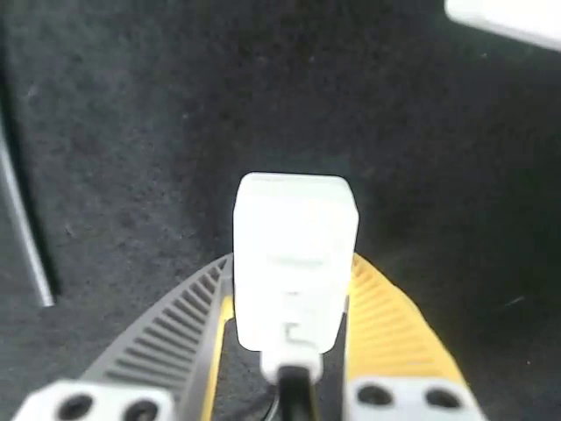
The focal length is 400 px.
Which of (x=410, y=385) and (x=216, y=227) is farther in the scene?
(x=216, y=227)

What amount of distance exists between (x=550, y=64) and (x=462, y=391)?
2.97 inches

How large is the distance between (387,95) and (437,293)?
0.07m

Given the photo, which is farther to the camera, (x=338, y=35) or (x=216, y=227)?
(x=216, y=227)

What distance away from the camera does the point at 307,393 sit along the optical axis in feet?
0.27

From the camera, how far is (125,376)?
79mm

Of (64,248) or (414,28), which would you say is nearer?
(414,28)

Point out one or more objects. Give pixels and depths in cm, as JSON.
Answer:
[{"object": "white socket", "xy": [295, 230], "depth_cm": 9.5}]

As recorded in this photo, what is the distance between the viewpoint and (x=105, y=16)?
0.09 meters

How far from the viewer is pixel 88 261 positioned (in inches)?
4.69

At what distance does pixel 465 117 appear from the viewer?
0.10 m

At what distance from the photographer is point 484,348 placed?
0.14 m

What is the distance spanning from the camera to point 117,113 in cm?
9.7

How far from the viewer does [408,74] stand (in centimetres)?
9.3

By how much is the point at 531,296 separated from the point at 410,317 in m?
0.06

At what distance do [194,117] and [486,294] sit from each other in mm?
104

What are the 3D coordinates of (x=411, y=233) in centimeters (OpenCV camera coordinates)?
(4.1, 0.8, 11.5)

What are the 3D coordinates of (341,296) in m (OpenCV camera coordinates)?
(0.019, 0.024, 0.104)
